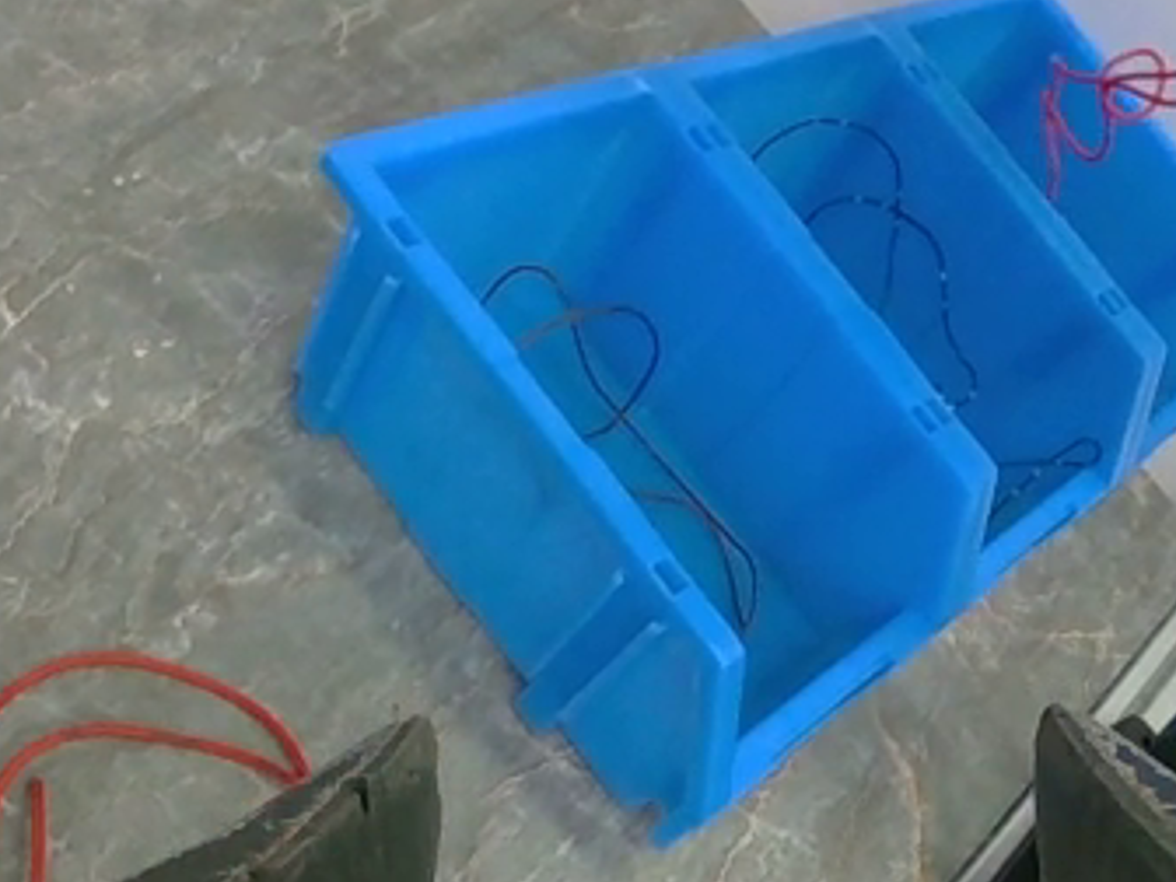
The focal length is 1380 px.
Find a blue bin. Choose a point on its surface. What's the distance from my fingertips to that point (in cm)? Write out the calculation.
Where the fingertips would meet: at (731, 757), depth: about 14.9 cm
Blue bin: at (726, 355), depth: about 54.1 cm
Ahead = object depth - fingertip depth = 54.1 - 14.9 = 39.2 cm
Right of the fingertips: about -0.8 cm
Down from the fingertips: about -10.7 cm
Distance = sqrt(ahead^2 + right^2 + down^2) = sqrt(39.2^2 + (-0.8)^2 + (-10.7)^2) = 40.6 cm
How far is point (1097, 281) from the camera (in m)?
0.609
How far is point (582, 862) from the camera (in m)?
0.476
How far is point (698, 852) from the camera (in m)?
0.502
